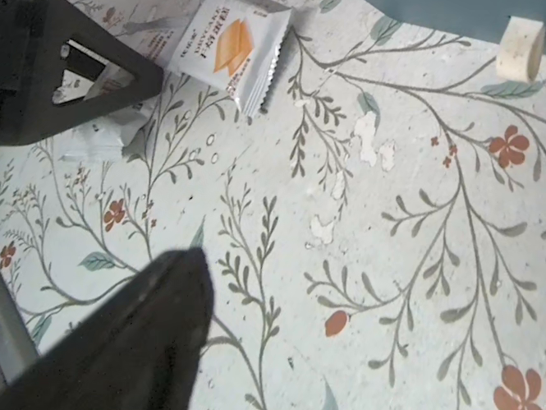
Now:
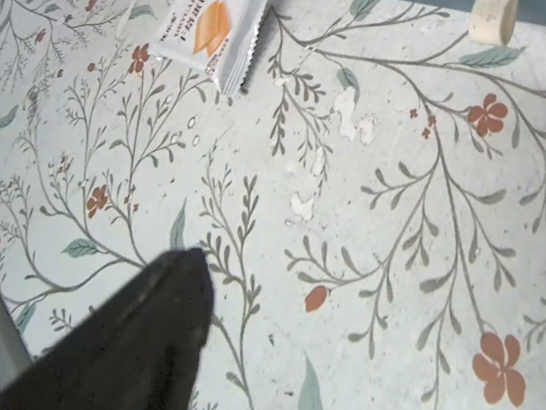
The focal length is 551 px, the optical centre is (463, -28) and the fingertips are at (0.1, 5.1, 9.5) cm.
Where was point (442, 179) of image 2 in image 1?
[463, 209]
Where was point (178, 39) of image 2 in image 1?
[198, 55]
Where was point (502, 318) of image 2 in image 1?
[524, 351]
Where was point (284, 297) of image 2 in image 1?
[303, 320]
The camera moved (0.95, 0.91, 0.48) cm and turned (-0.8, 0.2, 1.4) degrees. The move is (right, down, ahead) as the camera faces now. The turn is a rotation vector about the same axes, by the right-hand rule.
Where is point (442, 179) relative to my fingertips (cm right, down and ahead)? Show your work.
In image 1: (463, 209)
Lens distortion: small
Corrected for the turn = (463, 209) rotated by (0.8, -0.2, -1.4) degrees = (467, 200)
Parallax in x = 467 − 442 = 25 px
Pixels from centre = 467 − 463 = 4 px
Depth = (focal length × move right − pixels from centre × move ahead) ÷ parallax = (551 × 0.95 − 4 × 0.48) ÷ 25 = (523.45 − 1.92) ÷ 25 = 521.53 ÷ 25 = 20.9 cm
Right of the camera ≈ -0.8 cm
Down from the camera ≈ 7.3 cm
Offset = (right, down, depth) − fingertips = (-0.8, 7.3, 20.9) − (0.1, 5.1, 9.5) = (-0.9, 2.2, 11.4) cm
Between the fingers? no
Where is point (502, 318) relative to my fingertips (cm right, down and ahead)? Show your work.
In image 1: (524, 351)
Lens distortion: small
Corrected for the turn = (524, 351) rotated by (0.8, -0.2, -1.4) degrees = (531, 338)
Parallax in x = 531 − 502 = 29 px
Pixels from centre = 531 − 463 = 68 px
Depth = (focal length × move right − pixels from centre × move ahead) ÷ parallax = (551 × 0.95 − 68 × 0.48) ÷ 29 = (523.45 − 32.64) ÷ 29 = 490.81 ÷ 29 = 16.9 cm
Right of the camera ≈ 1.2 cm
Down from the camera ≈ 9.9 cm
Offset = (right, down, depth) − fingertips = (1.2, 9.9, 16.9) − (0.1, 5.1, 9.5) = (1.1, 4.8, 7.4) cm
Between the fingers? no
